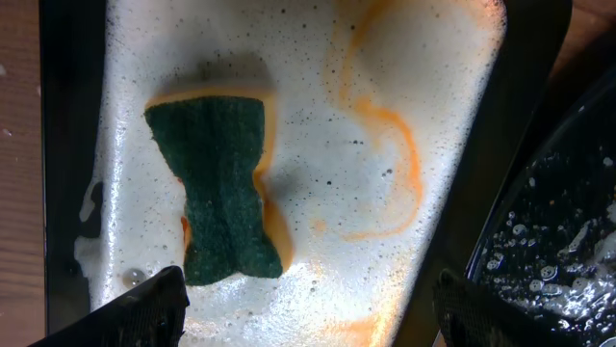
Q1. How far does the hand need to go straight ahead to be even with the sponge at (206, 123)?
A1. 4.7 centimetres.

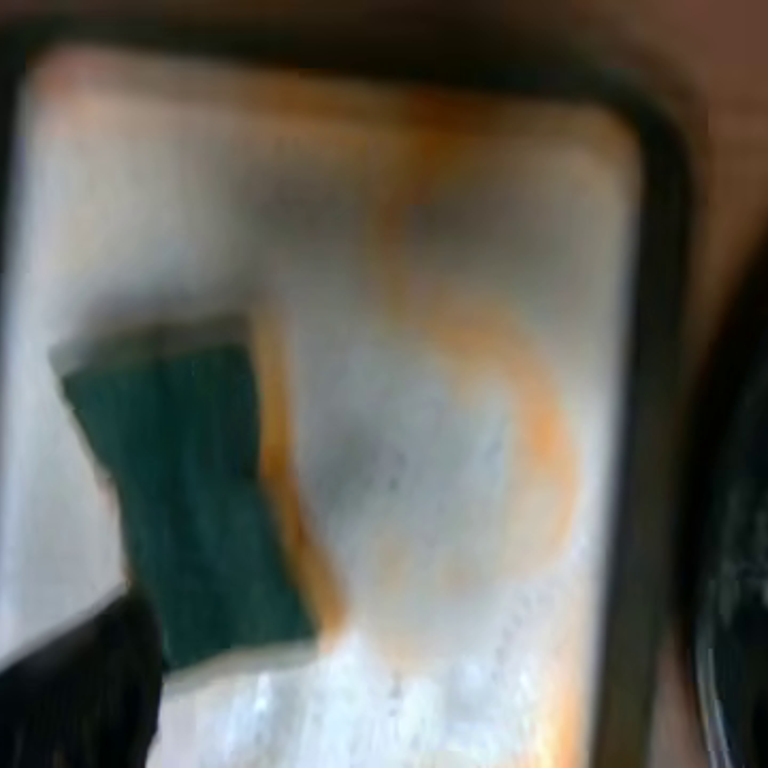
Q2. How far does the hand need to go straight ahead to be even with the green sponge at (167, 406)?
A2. 8.5 centimetres.

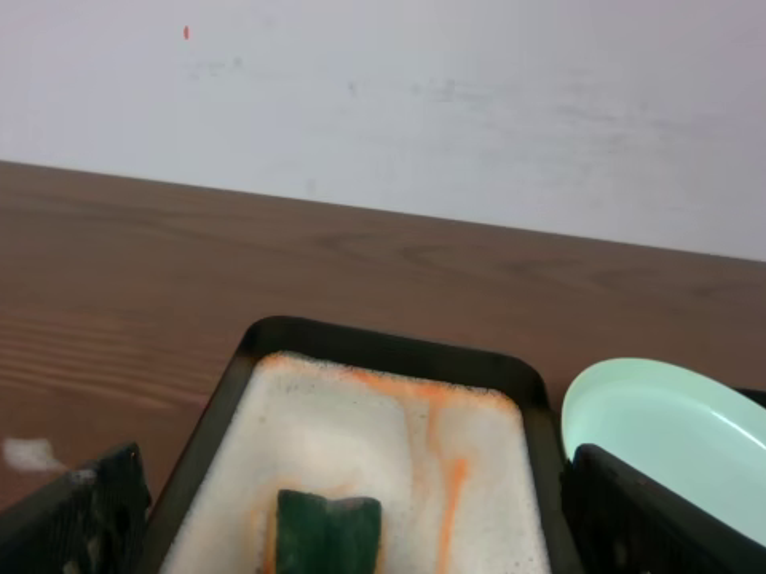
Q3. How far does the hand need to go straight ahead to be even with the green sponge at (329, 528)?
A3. 8.4 centimetres.

